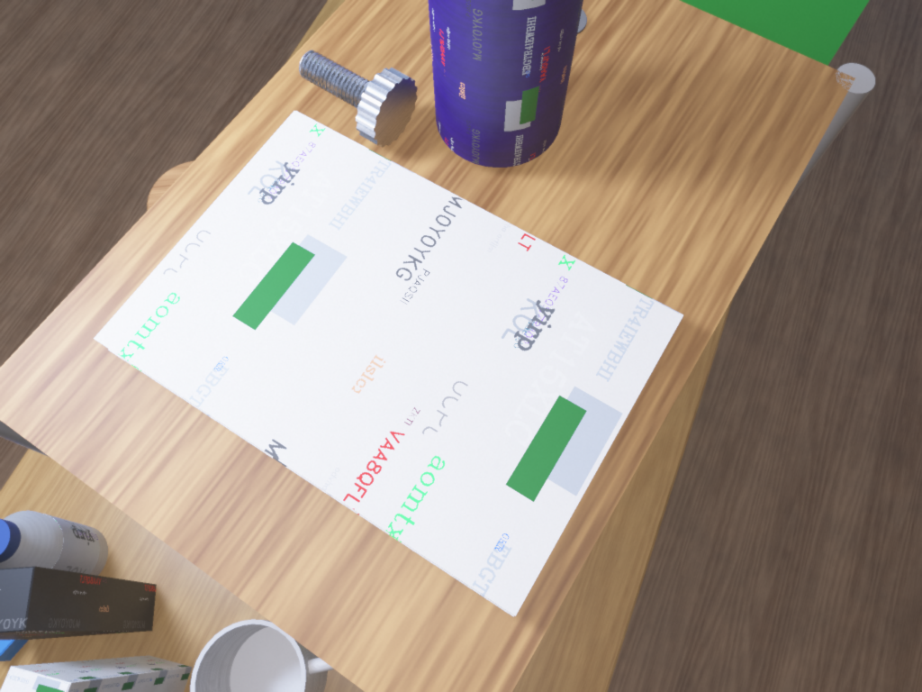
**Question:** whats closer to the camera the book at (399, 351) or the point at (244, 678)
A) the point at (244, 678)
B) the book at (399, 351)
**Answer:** B)

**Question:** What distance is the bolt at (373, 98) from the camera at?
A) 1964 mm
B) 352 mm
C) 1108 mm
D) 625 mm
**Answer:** B)

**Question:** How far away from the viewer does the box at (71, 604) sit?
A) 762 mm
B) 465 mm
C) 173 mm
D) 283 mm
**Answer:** B)

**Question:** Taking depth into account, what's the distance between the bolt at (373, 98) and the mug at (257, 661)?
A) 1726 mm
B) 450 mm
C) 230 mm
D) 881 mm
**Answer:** B)

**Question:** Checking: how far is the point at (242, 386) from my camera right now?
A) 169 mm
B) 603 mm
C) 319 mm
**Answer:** C)

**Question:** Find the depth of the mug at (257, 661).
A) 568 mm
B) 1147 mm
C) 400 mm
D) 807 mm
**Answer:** A)

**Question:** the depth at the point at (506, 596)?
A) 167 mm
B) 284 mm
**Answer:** B)

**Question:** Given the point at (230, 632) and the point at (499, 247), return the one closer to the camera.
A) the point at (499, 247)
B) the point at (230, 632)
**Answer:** A)

